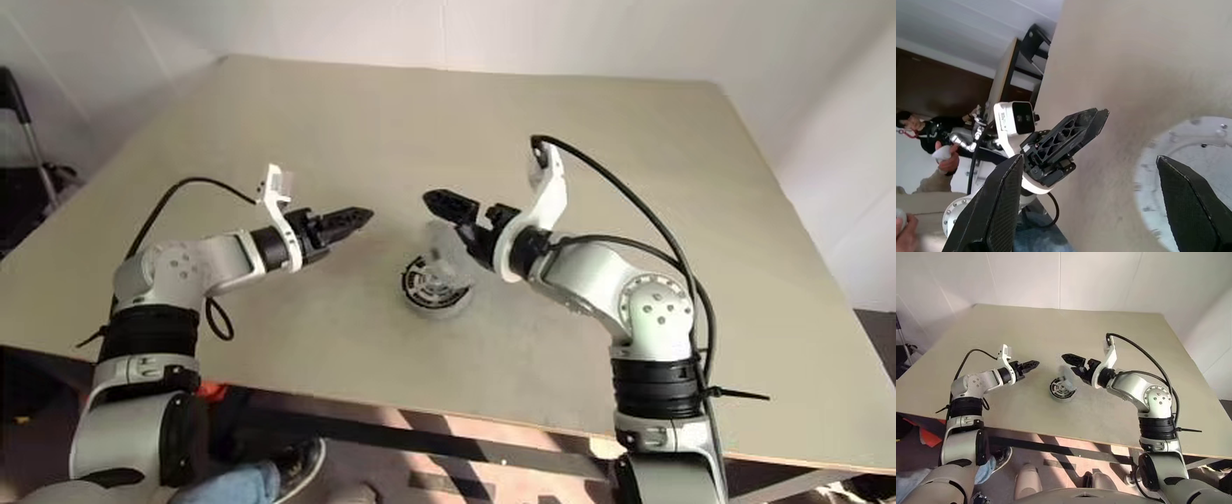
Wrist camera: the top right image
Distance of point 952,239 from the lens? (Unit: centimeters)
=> About 6.2 cm
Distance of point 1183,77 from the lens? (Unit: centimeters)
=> About 20.7 cm
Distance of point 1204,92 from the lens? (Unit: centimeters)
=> About 18.3 cm
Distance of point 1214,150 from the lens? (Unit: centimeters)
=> About 14.9 cm
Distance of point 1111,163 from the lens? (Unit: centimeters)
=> About 27.8 cm
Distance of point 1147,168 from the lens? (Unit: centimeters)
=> About 20.1 cm
